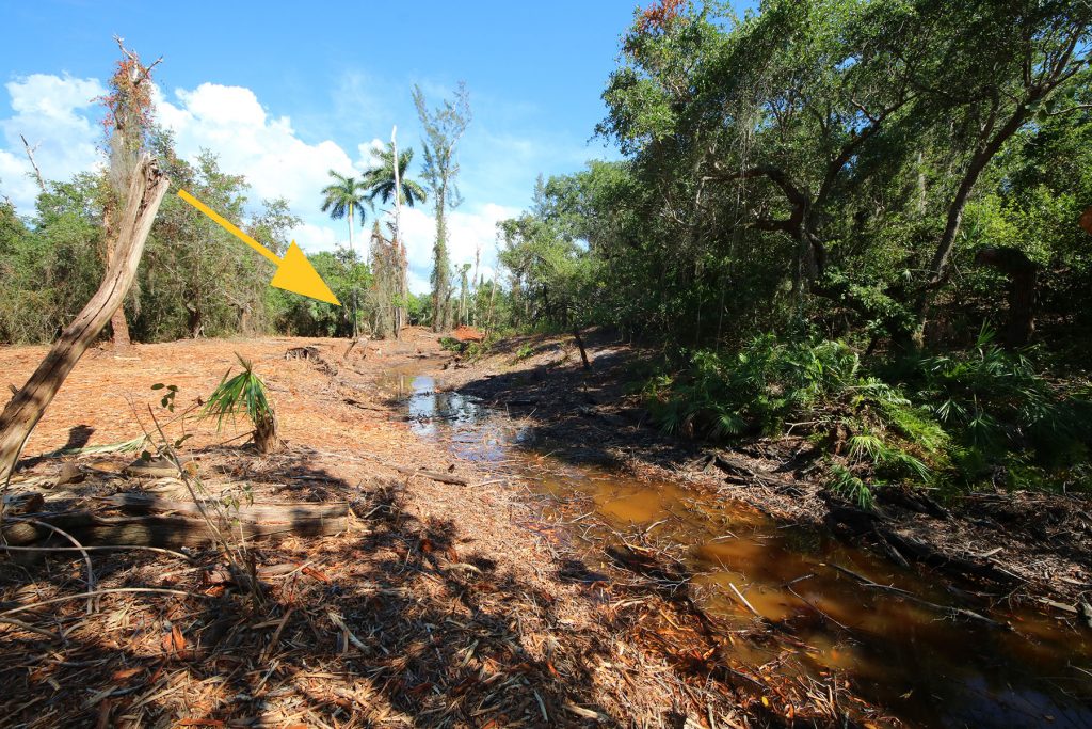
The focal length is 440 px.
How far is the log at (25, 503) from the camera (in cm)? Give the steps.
Edges: (5, 505), (44, 501)
Actual span ≈ 22.5 cm
Apparent span = sqrt((44 - 5)^2 + (505 - 501)^2) = 39 px
Distance = focal length * actual span / apparent span = 440 * 22.5 / 39 = 253.8 cm
